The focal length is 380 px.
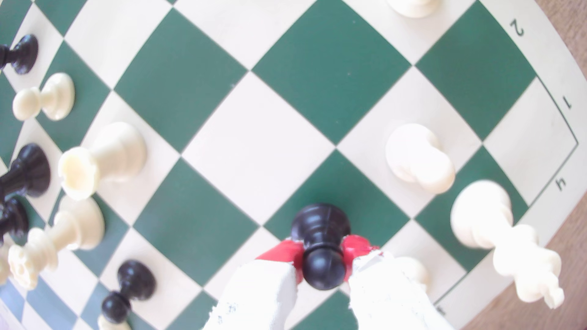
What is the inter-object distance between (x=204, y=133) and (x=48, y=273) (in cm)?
11.9

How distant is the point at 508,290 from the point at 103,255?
17.6 cm

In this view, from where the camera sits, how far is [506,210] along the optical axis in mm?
111

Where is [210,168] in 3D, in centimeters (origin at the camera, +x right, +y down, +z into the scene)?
(-3.3, -0.1, 12.4)

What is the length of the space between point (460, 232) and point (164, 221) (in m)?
0.107

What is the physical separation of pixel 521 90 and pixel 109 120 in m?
0.152

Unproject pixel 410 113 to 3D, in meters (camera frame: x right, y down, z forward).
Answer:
(0.033, -0.019, 0.118)

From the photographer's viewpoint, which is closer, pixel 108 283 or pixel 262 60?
pixel 262 60

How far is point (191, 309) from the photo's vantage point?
14.0 centimetres

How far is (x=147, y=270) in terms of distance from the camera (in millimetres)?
134

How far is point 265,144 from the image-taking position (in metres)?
0.122

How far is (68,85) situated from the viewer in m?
0.113

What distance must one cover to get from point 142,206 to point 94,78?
0.053 m

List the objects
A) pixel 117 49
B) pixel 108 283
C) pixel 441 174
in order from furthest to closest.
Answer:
pixel 108 283 > pixel 117 49 > pixel 441 174

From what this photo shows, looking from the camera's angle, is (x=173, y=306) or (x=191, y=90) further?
(x=173, y=306)

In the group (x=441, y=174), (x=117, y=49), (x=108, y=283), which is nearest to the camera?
(x=441, y=174)

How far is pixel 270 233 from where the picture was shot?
0.425 feet

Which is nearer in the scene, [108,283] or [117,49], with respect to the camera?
[117,49]

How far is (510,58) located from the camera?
0.365ft

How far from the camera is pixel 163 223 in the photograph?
0.130m

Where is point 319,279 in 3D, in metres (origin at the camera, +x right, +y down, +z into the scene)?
(0.003, 0.028, 0.095)

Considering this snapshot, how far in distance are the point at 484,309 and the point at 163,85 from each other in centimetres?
15.7

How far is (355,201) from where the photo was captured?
12.6 cm
